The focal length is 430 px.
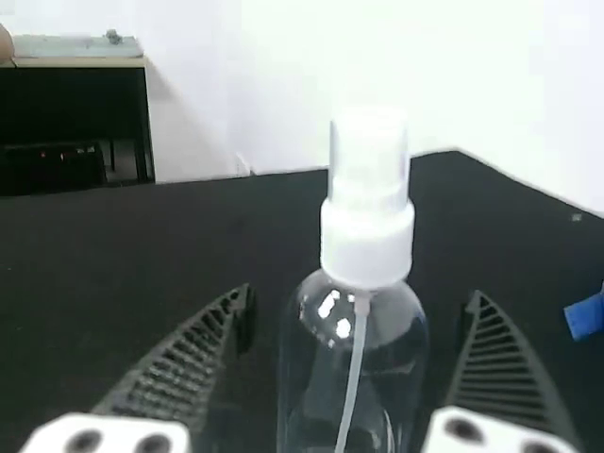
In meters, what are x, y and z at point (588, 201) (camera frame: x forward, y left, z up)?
(0.476, -0.323, 0.023)

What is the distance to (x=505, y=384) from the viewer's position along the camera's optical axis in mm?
86

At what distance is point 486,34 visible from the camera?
0.53 m

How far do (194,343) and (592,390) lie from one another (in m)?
0.23

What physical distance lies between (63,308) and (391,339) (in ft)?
0.79

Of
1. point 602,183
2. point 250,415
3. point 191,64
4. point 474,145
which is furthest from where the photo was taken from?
point 191,64

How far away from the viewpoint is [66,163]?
138.1cm

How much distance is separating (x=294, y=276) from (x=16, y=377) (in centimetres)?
17.5

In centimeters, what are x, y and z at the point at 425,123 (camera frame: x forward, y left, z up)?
(65.3, -19.6, 15.1)

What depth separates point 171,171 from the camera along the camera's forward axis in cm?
152.2

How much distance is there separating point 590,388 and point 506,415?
0.19 m

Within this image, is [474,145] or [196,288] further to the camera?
[474,145]

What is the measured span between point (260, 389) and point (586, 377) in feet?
0.58

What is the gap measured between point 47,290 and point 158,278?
2.91 inches

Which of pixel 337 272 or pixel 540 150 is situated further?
pixel 540 150

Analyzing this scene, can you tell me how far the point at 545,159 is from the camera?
0.51 meters

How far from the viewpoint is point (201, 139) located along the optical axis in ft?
4.90

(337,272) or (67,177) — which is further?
(67,177)

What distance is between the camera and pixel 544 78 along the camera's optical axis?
19.16 inches

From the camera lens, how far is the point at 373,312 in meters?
0.12

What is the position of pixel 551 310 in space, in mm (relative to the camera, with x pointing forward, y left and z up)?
(287, -170, -59)

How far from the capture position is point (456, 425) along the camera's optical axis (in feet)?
0.25

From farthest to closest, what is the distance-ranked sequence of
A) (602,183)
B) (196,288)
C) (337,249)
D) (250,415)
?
(602,183), (196,288), (250,415), (337,249)
